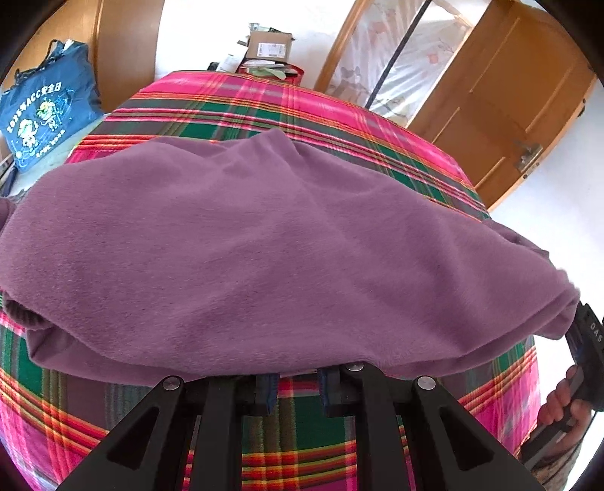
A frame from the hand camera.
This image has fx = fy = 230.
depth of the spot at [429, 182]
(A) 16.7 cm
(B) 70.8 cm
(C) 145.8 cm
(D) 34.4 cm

D

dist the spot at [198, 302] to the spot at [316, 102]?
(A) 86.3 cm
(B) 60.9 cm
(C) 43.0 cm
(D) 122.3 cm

C

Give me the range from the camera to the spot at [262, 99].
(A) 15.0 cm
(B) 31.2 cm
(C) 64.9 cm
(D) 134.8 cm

B

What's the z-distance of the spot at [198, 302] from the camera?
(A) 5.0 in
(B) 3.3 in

B

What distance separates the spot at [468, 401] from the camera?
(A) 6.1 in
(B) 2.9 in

A

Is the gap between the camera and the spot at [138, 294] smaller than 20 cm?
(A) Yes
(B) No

A

